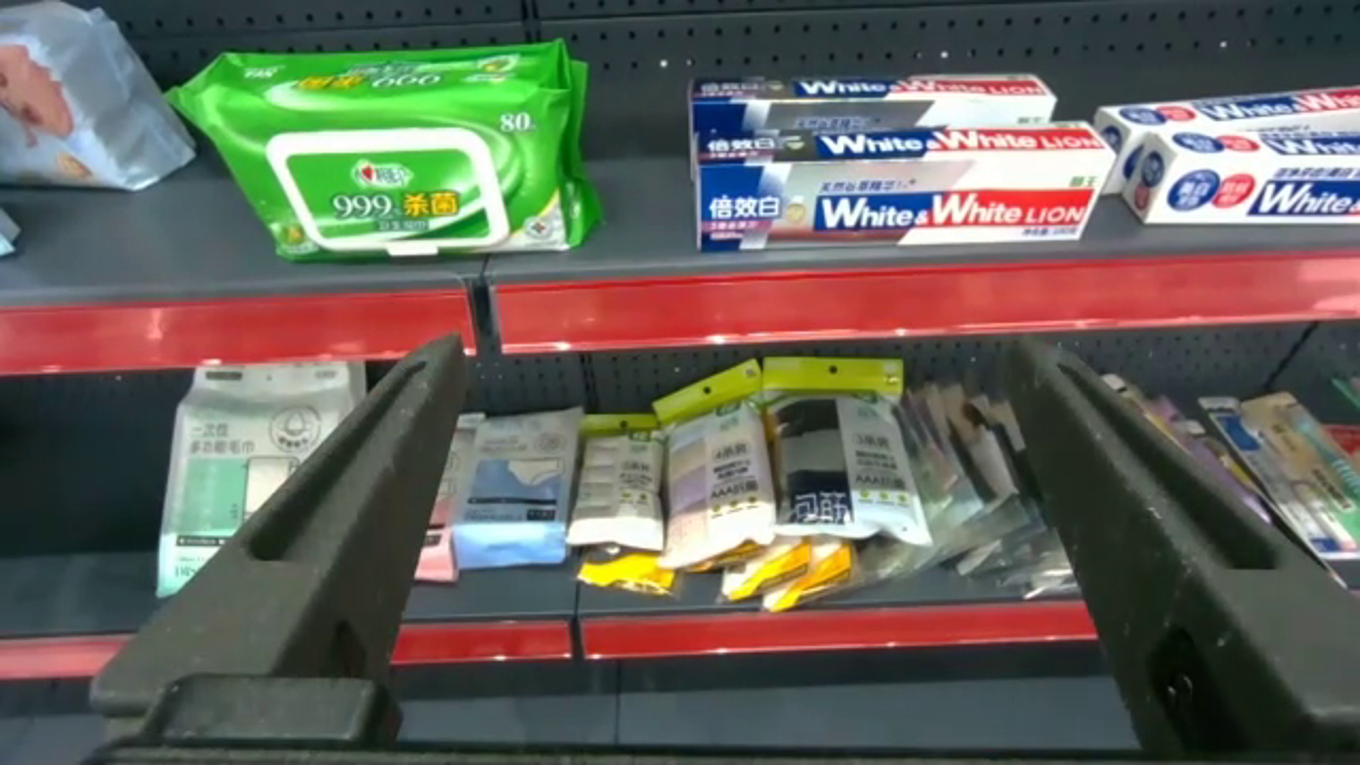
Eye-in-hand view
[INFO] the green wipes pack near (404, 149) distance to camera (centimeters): 36.5
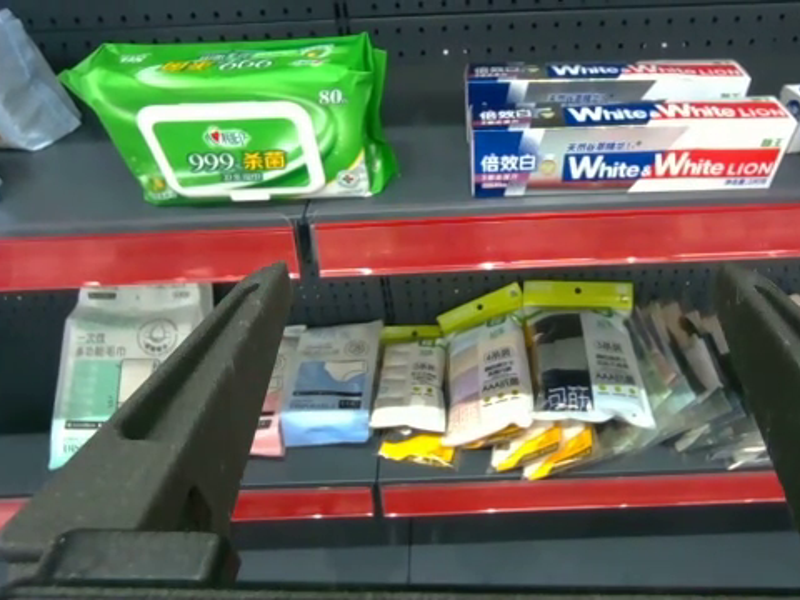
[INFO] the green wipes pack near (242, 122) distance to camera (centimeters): 37.1
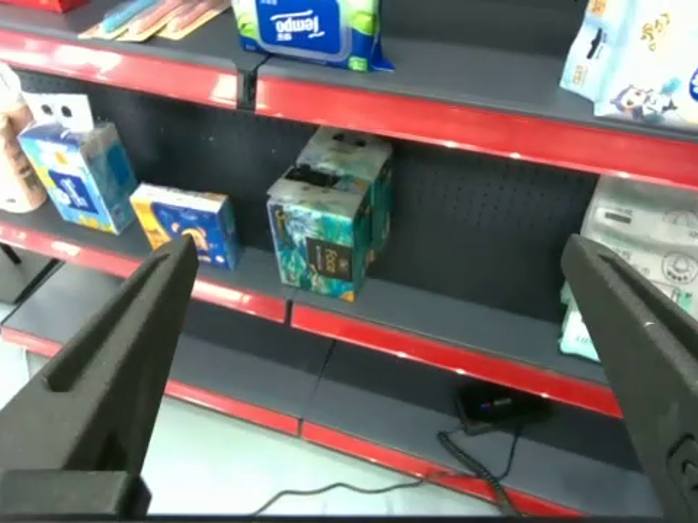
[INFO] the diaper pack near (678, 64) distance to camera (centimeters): 39.5
